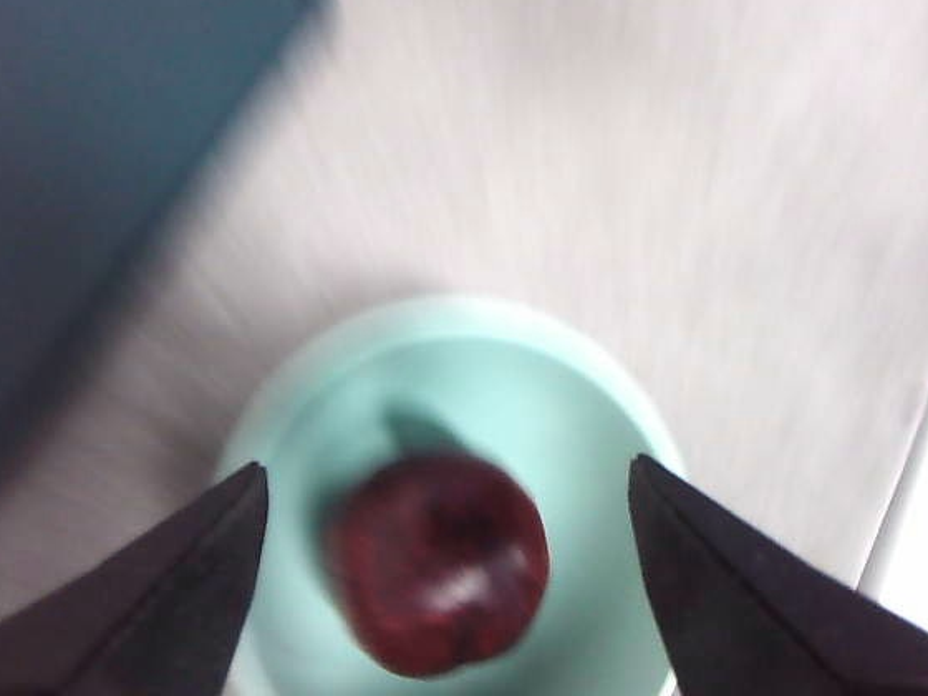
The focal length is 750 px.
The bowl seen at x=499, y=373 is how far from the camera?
About 9.7 inches.

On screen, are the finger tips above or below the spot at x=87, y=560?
Above.

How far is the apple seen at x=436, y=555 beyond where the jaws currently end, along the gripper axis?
About 1.9 inches.

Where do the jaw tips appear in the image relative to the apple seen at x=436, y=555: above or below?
Above.

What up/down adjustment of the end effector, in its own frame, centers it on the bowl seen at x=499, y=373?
Down by 1.5 inches.

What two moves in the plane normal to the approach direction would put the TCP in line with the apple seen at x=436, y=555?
Left by 0.2 inches and down by 2.1 inches.

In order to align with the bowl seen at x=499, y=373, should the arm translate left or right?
Right.

